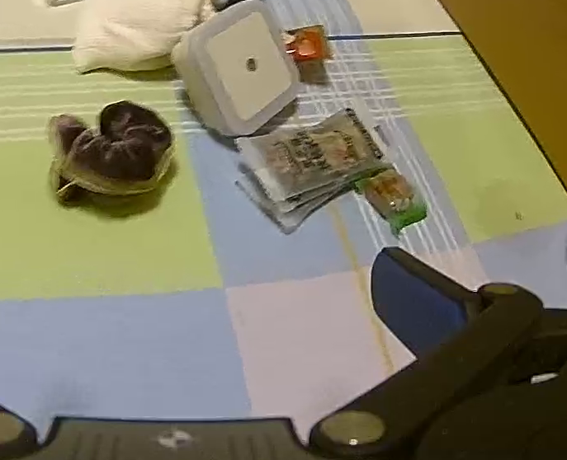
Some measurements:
1. What is the distance between the camera and point <87, 350>? (in cm) Return JSON.
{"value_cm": 26.5}
2. Along the viewing direction, how far away is point <147, 298>? (in cm) Return JSON.
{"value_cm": 28.7}
3. Farther one, point <204, 25> or point <181, 436>? Return JSON.
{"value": "point <204, 25>"}
4. Camera distance of point <414, 394>? (in cm) Return JSON.
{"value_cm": 7.6}
5. I want the depth gap: how far behind point <186, 410> is point <11, 53>? (in cm) Return JSON.
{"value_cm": 8.2}
